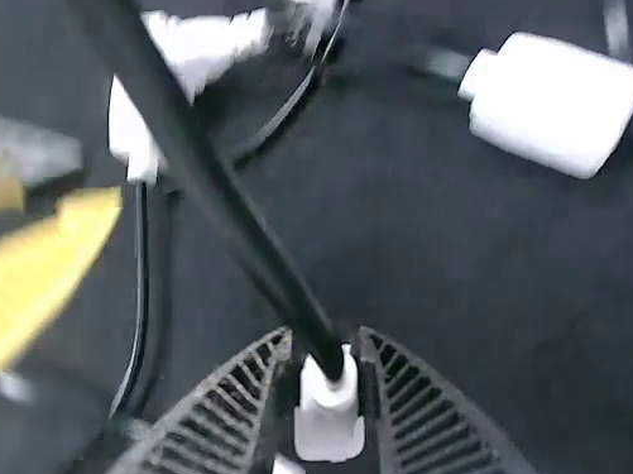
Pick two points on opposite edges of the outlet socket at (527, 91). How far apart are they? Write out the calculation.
Actual size ≈ 5.7 cm
Opposite edges: (468, 69), (624, 129)
Size in the image = sqrt((624 - 468)^2 + (129 - 69)^2) = 167 px
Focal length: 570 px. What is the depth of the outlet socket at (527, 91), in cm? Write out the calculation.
Depth = focal length * actual size / size in the image = 570 * 5.7 / 167 = 19.5 cm
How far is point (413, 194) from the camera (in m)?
0.22
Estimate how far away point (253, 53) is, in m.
0.25
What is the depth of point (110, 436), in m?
0.22
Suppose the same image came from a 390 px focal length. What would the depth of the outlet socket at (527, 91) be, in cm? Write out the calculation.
Depth = focal length * actual size / size in the image = 390 * 5.7 / 167 = 13.3 cm
